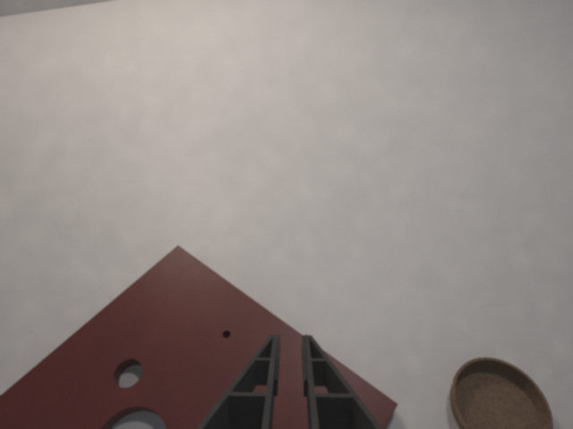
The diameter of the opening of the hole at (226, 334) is 0.5 centimetres.
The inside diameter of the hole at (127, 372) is 1.6 centimetres.
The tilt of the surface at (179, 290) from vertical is 90 deg.
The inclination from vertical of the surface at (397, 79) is 90 deg.
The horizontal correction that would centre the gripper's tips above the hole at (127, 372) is 9.3 centimetres.
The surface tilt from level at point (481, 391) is 0 deg.
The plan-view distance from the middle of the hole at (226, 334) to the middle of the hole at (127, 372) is 5.8 centimetres.
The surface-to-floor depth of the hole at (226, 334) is 0.5 centimetres.
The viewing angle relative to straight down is 41 deg.
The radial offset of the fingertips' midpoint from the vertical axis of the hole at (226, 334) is 5.1 centimetres.
